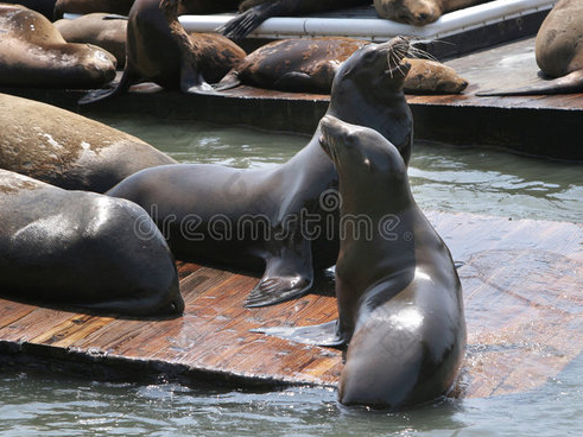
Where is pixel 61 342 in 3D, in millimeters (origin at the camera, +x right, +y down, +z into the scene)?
(-915, 493, 8822)

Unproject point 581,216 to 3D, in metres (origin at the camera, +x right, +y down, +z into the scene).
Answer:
(1.73, -0.01, 13.30)

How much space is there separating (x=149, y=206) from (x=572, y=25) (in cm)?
700

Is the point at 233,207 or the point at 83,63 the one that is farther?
the point at 83,63

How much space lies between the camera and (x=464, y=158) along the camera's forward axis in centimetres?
1629

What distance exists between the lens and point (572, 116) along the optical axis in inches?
615

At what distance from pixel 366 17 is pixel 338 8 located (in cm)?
118

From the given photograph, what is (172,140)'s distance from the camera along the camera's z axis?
61.0ft

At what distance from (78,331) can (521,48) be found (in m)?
12.4

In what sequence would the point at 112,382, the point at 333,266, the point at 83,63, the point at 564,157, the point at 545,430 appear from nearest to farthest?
the point at 545,430
the point at 112,382
the point at 333,266
the point at 564,157
the point at 83,63

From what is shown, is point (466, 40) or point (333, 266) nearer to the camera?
point (333, 266)

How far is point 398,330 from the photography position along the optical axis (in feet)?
25.0

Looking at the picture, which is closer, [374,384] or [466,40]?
[374,384]

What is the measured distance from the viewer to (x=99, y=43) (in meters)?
21.6

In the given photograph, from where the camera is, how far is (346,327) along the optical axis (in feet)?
27.6

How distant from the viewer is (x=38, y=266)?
9.58 metres

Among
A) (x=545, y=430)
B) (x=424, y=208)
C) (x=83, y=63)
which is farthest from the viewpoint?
(x=83, y=63)

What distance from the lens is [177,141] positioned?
60.6 ft

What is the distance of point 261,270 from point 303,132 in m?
8.05

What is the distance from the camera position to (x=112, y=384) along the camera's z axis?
8574mm

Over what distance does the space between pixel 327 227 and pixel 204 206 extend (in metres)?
0.90

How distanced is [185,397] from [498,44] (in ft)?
45.7

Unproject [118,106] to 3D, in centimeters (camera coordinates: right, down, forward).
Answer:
(-158, -102, 2028)
